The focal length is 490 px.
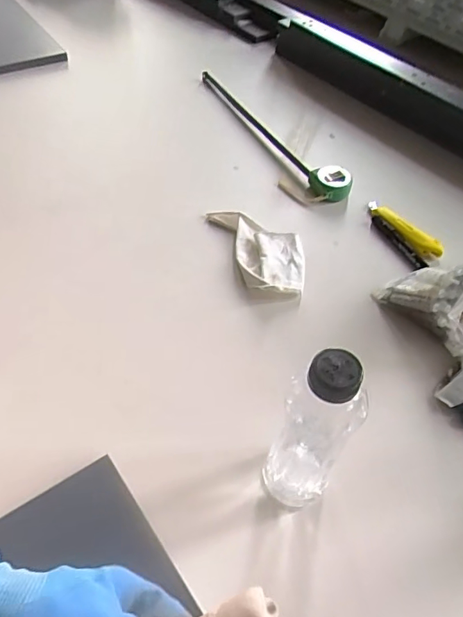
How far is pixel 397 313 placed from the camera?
698mm

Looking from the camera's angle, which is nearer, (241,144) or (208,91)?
(241,144)

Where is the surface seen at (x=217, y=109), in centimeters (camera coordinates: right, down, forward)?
(-2.9, -41.7, 103.2)

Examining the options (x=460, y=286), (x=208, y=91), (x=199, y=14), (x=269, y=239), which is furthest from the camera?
(x=199, y=14)

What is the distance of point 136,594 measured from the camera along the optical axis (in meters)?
0.297

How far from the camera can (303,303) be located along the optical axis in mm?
715

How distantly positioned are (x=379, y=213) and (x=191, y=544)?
1.989 feet

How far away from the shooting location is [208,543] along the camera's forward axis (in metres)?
0.497

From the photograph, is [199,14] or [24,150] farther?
[199,14]

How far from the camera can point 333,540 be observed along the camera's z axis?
19.89 inches

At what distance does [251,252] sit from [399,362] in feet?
0.884

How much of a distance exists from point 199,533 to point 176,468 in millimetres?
74

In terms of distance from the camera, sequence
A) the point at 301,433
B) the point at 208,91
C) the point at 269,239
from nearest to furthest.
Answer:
1. the point at 301,433
2. the point at 269,239
3. the point at 208,91

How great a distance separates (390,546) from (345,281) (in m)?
0.374

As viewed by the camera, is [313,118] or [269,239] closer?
[269,239]

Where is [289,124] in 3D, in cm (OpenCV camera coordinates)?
(11.9, -37.9, 100.8)

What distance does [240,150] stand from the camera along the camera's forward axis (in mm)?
940

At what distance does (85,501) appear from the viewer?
0.502 metres

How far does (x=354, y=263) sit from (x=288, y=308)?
147 mm

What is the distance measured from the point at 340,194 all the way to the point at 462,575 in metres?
0.603

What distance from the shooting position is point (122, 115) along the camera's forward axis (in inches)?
40.67

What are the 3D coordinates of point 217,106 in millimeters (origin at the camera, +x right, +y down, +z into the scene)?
(-29, -431, 1047)

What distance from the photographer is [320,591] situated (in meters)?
0.479
